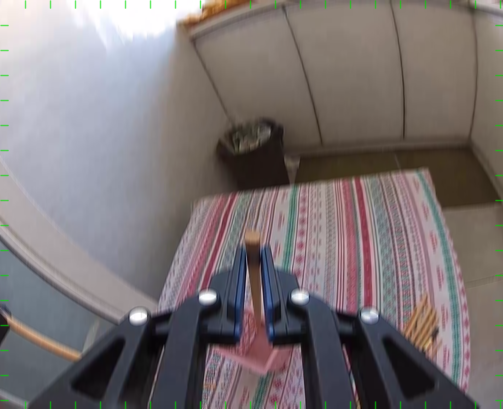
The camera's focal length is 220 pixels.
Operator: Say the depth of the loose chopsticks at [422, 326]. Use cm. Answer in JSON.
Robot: {"answer_cm": 23.4}
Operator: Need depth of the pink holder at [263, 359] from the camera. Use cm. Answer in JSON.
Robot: {"answer_cm": 30.4}
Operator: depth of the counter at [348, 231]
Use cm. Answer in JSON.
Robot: {"answer_cm": 41.0}
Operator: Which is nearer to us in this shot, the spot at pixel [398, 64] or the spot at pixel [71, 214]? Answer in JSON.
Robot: {"answer": "spot at pixel [71, 214]"}
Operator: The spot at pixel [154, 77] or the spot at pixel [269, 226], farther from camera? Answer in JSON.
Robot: {"answer": "spot at pixel [154, 77]"}
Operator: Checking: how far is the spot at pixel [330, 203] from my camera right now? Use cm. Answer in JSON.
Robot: {"answer_cm": 46.5}
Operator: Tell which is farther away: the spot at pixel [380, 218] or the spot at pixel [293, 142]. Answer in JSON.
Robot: {"answer": "spot at pixel [293, 142]"}
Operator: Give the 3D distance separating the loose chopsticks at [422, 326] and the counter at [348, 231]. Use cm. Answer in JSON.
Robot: {"answer_cm": 23.8}
